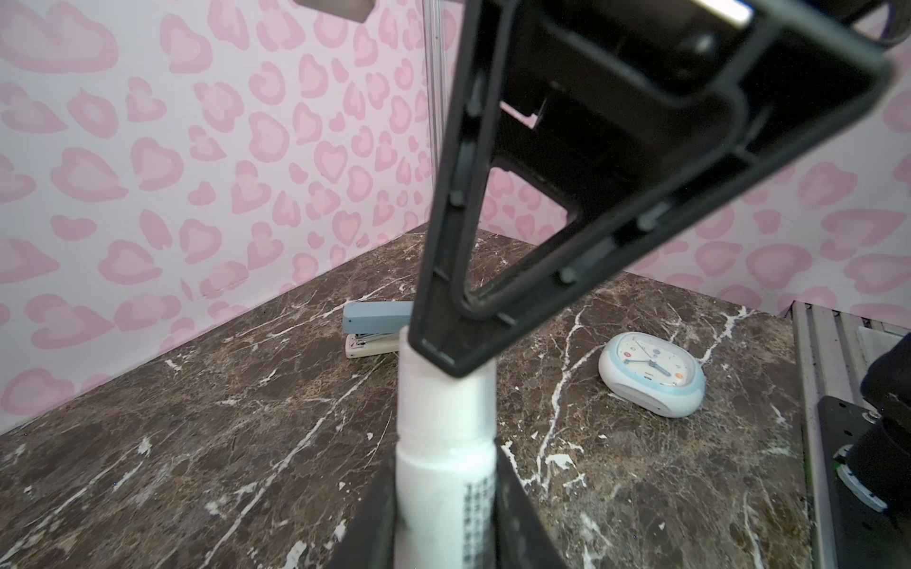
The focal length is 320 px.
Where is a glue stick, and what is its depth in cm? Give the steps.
Position in the image: (444, 418)
Opposite edges: (395, 448), (496, 449)
Apparent span = √((496 - 395)² + (449 - 448)²) = 101 px
Physical span ≈ 2.3 cm
Distance from the camera = focal length × physical span / apparent span = 320 × 2.3 / 101 = 7.3 cm
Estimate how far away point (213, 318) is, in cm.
54.5
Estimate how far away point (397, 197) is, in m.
0.784
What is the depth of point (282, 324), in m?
0.516
